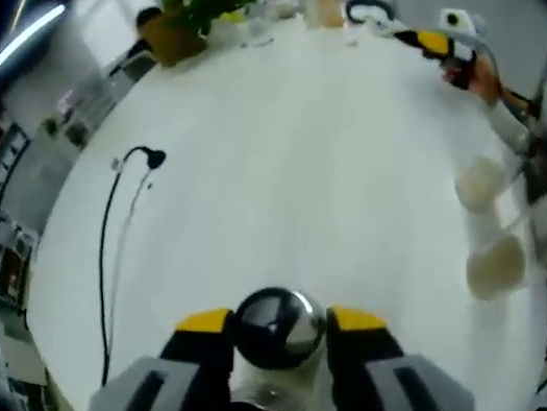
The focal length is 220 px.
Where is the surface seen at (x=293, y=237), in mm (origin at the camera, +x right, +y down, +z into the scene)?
(19, 31, 208)

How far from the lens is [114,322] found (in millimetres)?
203

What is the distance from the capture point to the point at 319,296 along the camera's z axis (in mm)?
173

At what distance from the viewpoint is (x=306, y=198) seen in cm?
22.5

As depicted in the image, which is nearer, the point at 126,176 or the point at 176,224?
the point at 176,224

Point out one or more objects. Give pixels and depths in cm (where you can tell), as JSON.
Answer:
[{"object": "potted plant", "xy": [203, 9]}, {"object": "seasoning bottle", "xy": [276, 330]}, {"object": "white table", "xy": [288, 175], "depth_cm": 24.7}, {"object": "black cable", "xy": [102, 260]}]

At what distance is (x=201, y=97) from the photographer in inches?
16.52

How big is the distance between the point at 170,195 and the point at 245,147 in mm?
125

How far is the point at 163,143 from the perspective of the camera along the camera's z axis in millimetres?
363

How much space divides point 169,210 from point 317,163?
20.0cm

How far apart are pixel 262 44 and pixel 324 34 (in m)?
0.20

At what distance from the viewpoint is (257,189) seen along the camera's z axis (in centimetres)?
24.7

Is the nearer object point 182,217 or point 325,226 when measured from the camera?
point 325,226

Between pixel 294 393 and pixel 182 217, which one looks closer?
pixel 294 393

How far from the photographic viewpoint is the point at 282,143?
27.6 centimetres

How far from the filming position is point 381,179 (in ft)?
0.70

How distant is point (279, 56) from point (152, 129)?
34.7cm

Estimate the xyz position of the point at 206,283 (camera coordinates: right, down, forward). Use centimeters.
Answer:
(-6.9, 7.9, 20.5)
